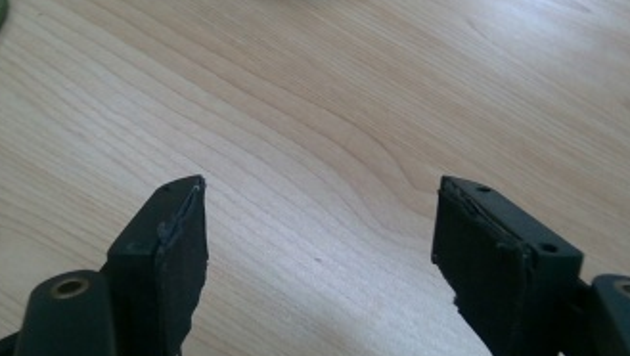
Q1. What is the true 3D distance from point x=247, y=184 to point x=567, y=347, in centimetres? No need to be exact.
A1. around 14 centimetres

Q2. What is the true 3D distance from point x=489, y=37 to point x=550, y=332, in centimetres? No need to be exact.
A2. around 20 centimetres

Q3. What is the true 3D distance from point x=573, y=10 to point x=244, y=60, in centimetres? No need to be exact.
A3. around 19 centimetres

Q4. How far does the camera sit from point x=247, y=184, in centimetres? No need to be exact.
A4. around 18 centimetres

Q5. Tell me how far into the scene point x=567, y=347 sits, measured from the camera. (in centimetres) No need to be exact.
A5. around 7 centimetres

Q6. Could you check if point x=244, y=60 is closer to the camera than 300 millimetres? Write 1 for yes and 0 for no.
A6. 1

